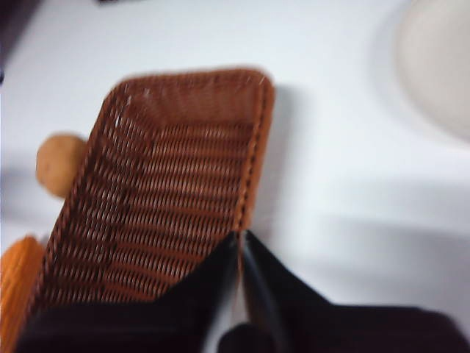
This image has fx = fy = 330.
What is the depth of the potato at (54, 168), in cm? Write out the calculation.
Real span ≈ 6.6 cm
Opposite edges: (44, 189), (71, 134)
Apparent span = √((71 − 44)² + (189 − 134)²) = 61 px
Distance = focal length × real span / apparent span = 330 × 6.6 / 61 = 35.7 cm
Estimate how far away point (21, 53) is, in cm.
61.1
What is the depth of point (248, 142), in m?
0.334
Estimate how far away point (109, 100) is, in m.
0.360
